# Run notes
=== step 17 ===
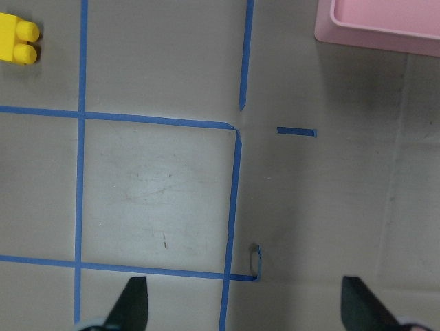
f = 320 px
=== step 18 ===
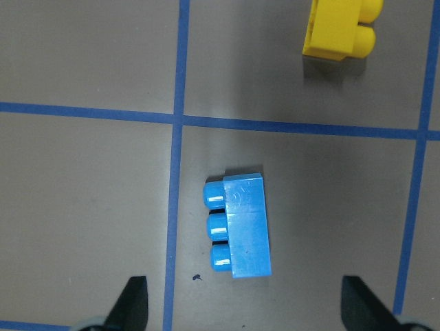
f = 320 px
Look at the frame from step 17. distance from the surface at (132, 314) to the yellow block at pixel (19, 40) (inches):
18.5
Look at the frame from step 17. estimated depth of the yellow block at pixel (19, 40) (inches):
17.5
